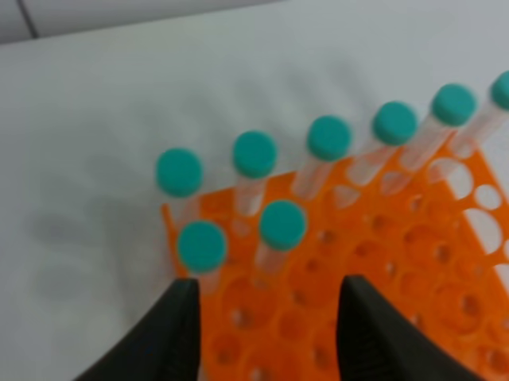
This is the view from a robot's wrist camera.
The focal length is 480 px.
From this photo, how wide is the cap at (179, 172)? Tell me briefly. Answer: Probably around 1.9 cm.
